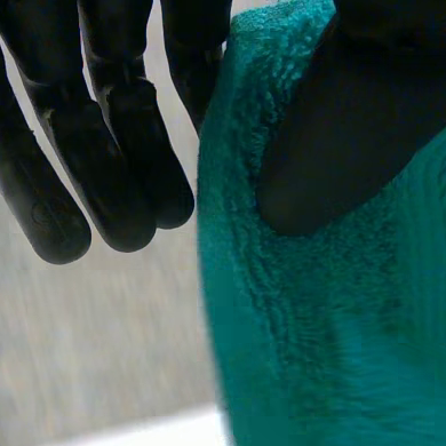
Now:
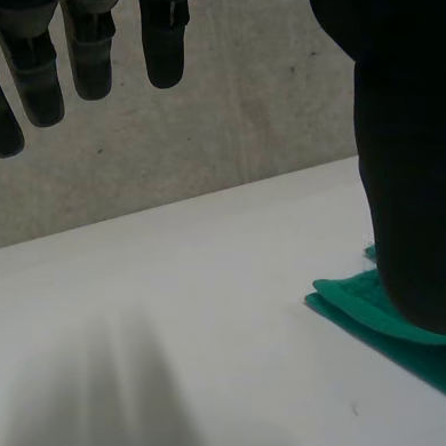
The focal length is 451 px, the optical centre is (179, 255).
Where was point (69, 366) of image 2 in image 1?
out of view
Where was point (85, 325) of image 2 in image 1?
out of view
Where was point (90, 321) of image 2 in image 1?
out of view
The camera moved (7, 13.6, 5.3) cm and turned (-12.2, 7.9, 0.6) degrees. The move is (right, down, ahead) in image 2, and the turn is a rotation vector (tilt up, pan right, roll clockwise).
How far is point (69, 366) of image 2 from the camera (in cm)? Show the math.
In image 1: out of view, so can't triangulate
Depth ≈ 28.4 cm
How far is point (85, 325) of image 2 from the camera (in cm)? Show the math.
In image 1: out of view, so can't triangulate
Depth ≈ 34.0 cm
